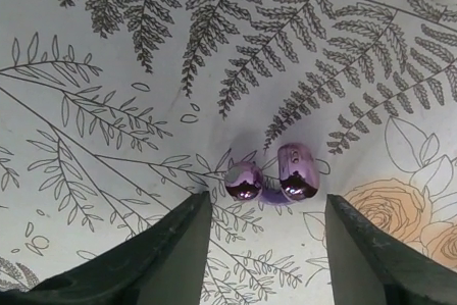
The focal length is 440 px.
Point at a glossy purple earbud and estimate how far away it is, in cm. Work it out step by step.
Position in the image: (298, 172)
Opposite edges: (229, 193), (316, 165)
Apparent size = sqrt((316 - 229)**2 + (193 - 165)**2) = 91 px
Real size ~ 2.9 cm
Depth = focal length * real size / apparent size = 440 * 2.9 / 91 = 14.0 cm
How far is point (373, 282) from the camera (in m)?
0.081
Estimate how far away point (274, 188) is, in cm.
15.1
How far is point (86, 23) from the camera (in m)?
0.115
